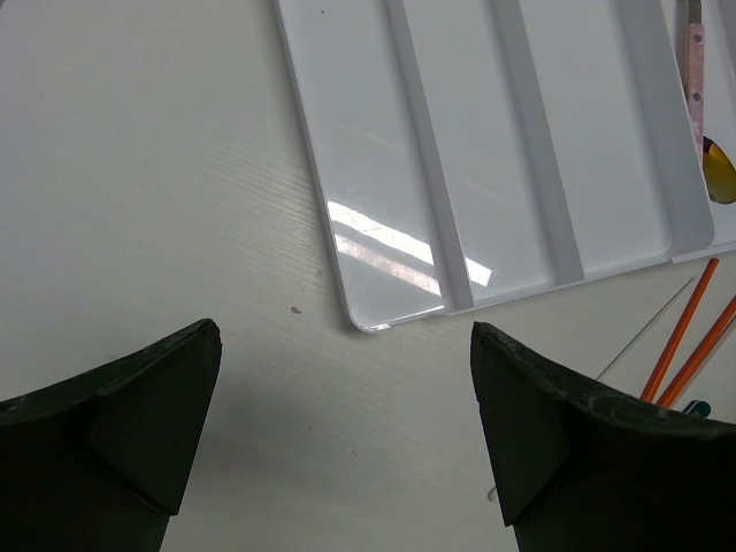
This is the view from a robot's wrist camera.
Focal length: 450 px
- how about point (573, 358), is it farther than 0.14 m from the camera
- Yep.
